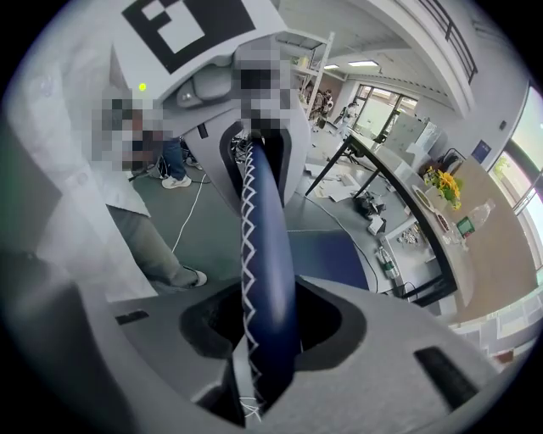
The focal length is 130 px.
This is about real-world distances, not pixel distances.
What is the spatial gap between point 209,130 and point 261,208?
0.233 feet

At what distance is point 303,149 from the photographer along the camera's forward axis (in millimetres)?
105

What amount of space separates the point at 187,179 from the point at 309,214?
124.4 cm

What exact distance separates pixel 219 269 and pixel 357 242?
120.6cm

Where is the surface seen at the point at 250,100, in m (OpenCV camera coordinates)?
(-0.015, -0.081, 0.075)

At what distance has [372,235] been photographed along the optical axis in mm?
1159

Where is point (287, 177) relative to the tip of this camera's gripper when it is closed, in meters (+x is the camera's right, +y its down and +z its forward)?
(0.021, -0.086, 0.011)

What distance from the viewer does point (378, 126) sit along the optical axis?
3107 mm

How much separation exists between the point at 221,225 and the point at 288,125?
0.997 m

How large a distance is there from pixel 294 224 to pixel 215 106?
1.068m

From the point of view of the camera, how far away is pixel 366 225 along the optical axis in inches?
48.34

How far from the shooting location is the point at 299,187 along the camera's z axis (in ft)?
4.582

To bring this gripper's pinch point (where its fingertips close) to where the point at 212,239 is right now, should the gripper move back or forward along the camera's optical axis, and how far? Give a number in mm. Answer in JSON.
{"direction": "forward", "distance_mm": 793}

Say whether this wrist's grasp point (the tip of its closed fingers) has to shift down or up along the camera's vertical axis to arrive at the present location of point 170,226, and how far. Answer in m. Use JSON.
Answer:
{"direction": "down", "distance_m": 0.061}

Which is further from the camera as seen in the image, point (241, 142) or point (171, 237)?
point (241, 142)

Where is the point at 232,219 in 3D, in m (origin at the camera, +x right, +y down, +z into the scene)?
(-0.320, 0.060, 1.025)

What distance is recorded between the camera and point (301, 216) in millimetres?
1158

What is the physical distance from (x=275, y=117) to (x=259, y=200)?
67 mm

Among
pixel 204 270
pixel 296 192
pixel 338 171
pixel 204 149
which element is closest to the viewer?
pixel 204 149

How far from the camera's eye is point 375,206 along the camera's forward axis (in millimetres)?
1278

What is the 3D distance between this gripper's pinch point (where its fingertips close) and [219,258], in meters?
0.852

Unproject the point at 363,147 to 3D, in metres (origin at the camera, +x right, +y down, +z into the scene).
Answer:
(0.535, -0.383, 0.609)

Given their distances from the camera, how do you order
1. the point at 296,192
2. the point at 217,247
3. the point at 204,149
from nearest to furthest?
the point at 204,149, the point at 217,247, the point at 296,192

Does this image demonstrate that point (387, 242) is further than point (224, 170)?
Yes

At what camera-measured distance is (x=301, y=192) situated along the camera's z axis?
135.4cm

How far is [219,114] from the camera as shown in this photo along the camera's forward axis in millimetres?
75

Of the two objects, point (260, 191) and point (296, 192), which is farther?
point (296, 192)
